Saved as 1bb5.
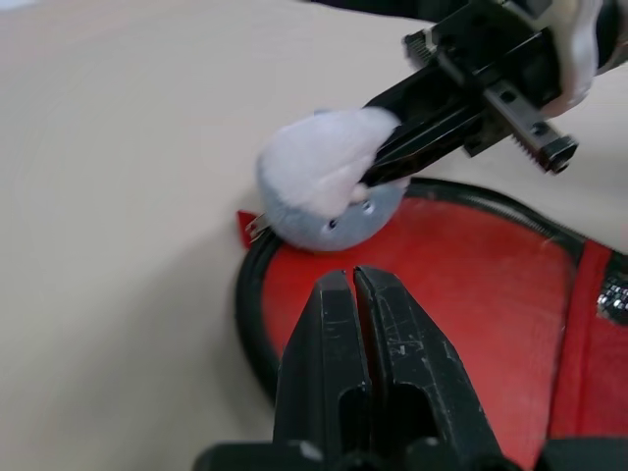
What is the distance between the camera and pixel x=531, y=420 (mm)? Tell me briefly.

Roughly 146mm from the viewpoint.

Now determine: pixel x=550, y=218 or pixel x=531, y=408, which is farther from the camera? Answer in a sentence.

Pixel x=550, y=218 is the more distant one.

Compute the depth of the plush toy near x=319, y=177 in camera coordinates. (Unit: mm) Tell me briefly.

Estimated at 171mm.

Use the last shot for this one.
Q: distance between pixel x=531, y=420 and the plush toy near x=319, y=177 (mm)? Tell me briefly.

About 129mm apart.

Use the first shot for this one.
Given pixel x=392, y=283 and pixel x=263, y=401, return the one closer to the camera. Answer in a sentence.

That's pixel x=392, y=283.

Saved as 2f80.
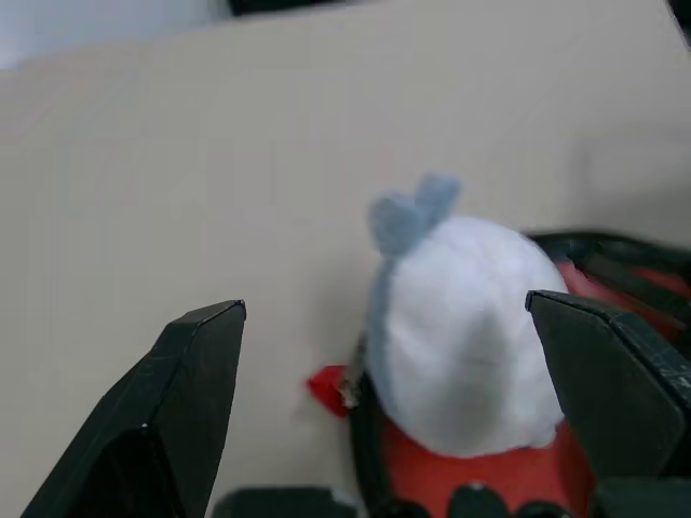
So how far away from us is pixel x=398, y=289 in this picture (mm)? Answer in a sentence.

It's roughly 120mm from the lens.

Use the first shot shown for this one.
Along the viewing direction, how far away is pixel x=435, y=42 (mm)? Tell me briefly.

Looks like 170mm.

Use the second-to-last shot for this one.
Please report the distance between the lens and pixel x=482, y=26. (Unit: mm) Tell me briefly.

Approximately 161mm.

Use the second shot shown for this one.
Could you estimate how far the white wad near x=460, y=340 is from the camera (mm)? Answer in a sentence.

That's 115mm.

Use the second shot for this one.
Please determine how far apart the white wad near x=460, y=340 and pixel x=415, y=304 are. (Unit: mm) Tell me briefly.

Straight line: 15mm.

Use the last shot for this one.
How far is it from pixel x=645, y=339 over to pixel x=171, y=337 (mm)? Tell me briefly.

Around 81mm, point to point.

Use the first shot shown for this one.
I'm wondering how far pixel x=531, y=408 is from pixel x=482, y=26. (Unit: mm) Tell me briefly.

approx 158mm

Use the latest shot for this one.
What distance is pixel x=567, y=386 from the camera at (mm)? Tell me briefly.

Roughly 87mm from the viewpoint.

